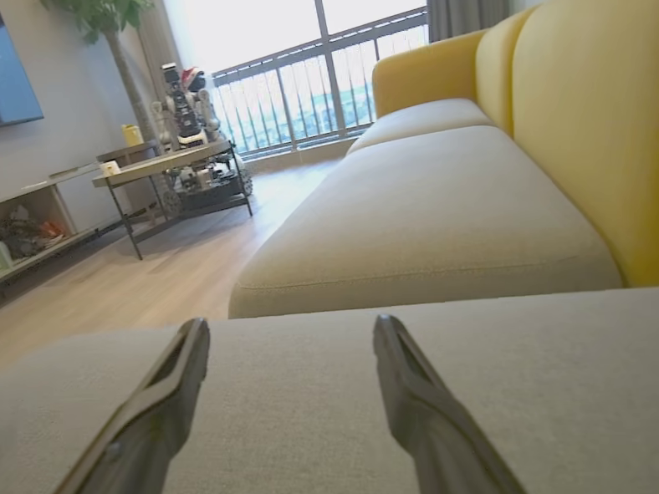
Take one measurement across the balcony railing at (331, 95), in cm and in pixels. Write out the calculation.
Physical size ~ 84.6 cm
Edge pixels: (315, 41), (344, 137)
Apparent size = sqrt((344 - 315)**2 + (137 - 41)**2) = 100 px
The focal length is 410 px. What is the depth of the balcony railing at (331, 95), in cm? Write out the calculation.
Depth = focal length * physical size / apparent size = 410 * 84.6 / 100 = 346.9 cm
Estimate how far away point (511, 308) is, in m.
0.367
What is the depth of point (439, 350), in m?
0.324
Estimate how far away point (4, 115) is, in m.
2.445
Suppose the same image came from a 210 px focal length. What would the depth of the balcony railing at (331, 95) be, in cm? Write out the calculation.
Depth = focal length * physical size / apparent size = 210 * 84.6 / 100 = 177.7 cm
